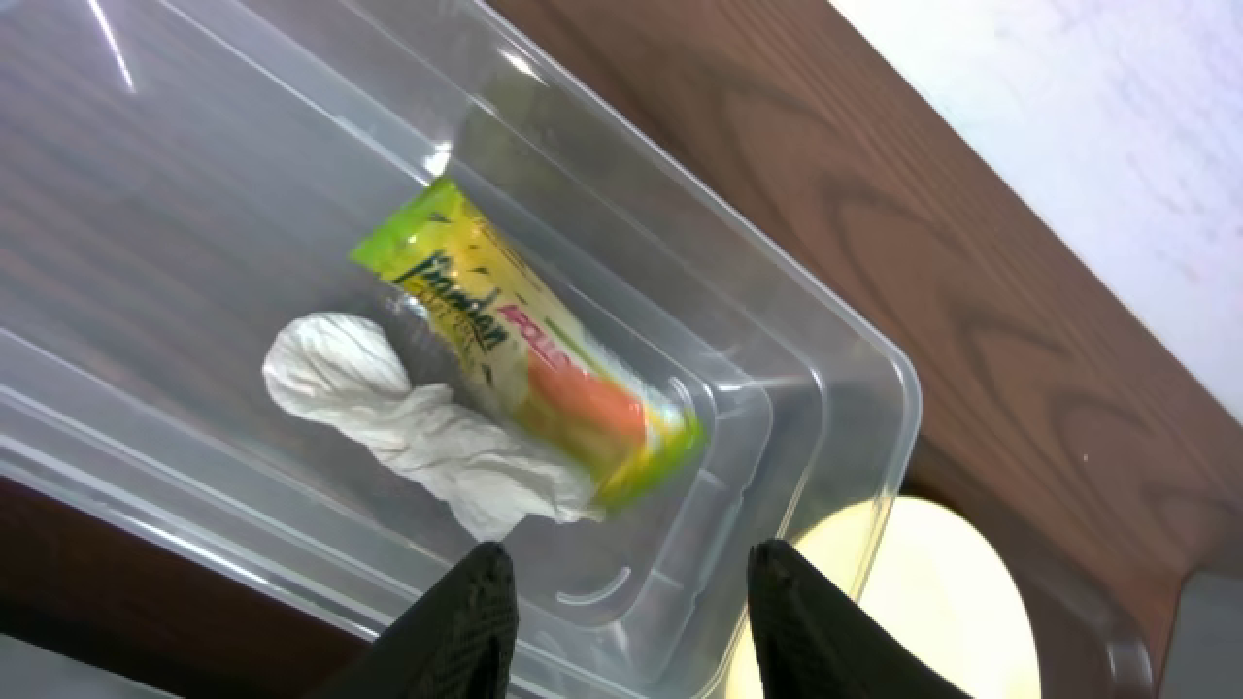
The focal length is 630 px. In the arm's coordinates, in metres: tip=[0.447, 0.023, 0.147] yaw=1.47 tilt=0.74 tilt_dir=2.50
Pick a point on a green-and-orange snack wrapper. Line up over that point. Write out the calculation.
Green-and-orange snack wrapper: pixel (546, 377)
Spot straight below the gripper: (456, 505)
Offset right in the picture ≈ 0.028 m
Offset up in the picture ≈ 0.044 m
Picture right, in the arm's axes = (cos(yaw), sin(yaw)) = (cos(1.47), sin(1.47)) = (0.101, 0.995)
Picture up, in the arm's axes = (-sin(yaw), cos(yaw)) = (-0.995, 0.101)
Move = offset right · picture right + offset up · picture up = 0.028 · (0.101, 0.995) + 0.044 · (-0.995, 0.101) = (-0.041, 0.032) m
Target = tip + move = (0.447, 0.023) + (-0.041, 0.032) = (0.406, 0.055) m
Length of the move = √((-0.041)² + 0.032²) = 0.052 m
Lined up before moving (within 0.02 m)? 0.052 ≥ 0.02, so no
